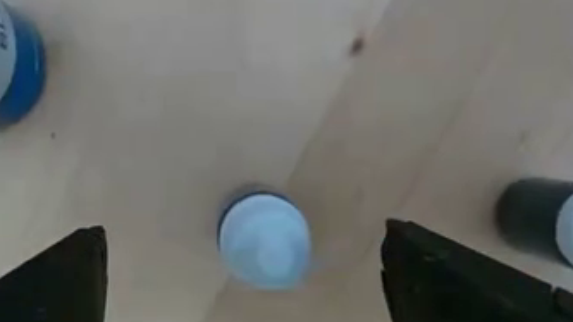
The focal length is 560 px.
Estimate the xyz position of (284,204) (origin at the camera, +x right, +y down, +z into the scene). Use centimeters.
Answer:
(-0.1, 0.9, 12.6)

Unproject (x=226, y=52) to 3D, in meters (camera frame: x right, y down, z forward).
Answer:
(-0.016, -0.027, 0.140)

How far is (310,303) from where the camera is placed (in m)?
0.144

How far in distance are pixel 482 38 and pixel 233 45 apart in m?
0.062

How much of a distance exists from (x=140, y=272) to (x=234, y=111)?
0.156 ft

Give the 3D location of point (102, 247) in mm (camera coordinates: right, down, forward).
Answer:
(-32, 15, 94)

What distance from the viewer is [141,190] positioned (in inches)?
5.42

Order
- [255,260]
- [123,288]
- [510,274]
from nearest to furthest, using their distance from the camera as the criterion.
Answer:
[510,274] < [255,260] < [123,288]

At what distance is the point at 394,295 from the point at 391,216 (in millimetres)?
43

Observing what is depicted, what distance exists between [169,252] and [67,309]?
63 millimetres

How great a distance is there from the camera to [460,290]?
8.5cm

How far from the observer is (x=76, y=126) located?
13.5 cm

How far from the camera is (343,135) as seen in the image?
14.4 cm

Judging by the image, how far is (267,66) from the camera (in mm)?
141

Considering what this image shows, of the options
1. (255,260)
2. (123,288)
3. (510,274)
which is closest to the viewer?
(510,274)

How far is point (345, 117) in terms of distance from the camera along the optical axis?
0.144 m

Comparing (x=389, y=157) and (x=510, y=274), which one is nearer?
(x=510, y=274)

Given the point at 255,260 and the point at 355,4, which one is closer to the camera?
the point at 255,260

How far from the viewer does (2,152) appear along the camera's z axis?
133 millimetres

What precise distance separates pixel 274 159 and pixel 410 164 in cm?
3.4

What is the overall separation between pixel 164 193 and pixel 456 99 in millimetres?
77

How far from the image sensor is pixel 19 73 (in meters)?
0.115
